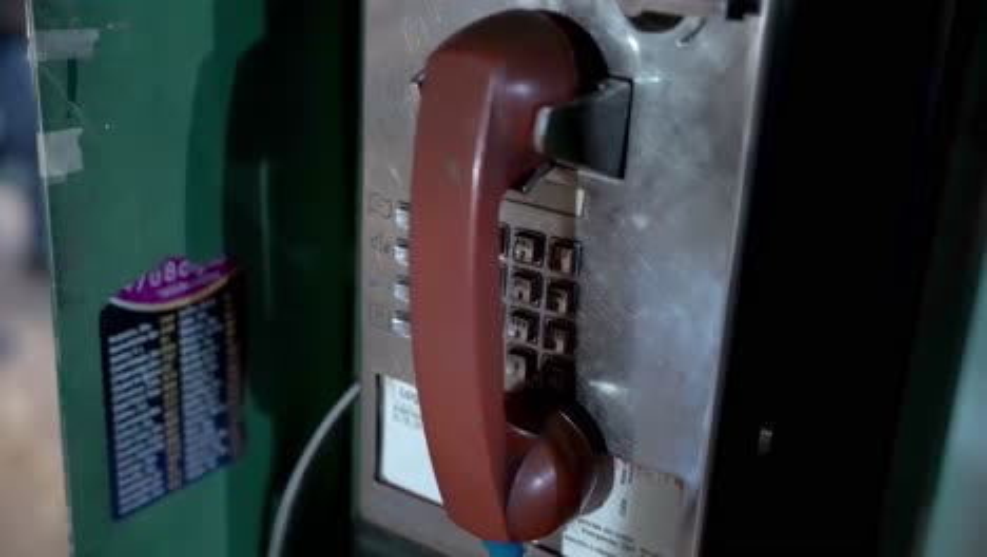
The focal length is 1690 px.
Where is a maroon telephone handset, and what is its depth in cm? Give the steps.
Location: (462, 277)
Edges: (479, 24), (492, 539)
Apparent size = sqrt((492 - 479)**2 + (539 - 24)**2) = 515 px
Actual size ~ 20.2 cm
Distance = focal length * actual size / apparent size = 1690 * 20.2 / 515 = 66.3 cm
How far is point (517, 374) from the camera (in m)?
0.712
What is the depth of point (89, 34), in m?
0.715
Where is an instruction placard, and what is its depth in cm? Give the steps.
Location: (171, 380)
Edges: (150, 503), (188, 262)
Apparent size = sqrt((188 - 150)**2 + (503 - 262)**2) = 244 px
Actual size ~ 11.6 cm
Distance = focal length * actual size / apparent size = 1690 * 11.6 / 244 = 80.3 cm
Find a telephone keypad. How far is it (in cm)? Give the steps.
Location: (521, 304)
Edges: (395, 222), (574, 340)
Apparent size = sqrt((574 - 395)**2 + (340 - 222)**2) = 214 px
Actual size ~ 8.9 cm
Distance = focal length * actual size / apparent size = 1690 * 8.9 / 214 = 70.3 cm
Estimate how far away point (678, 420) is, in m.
0.675
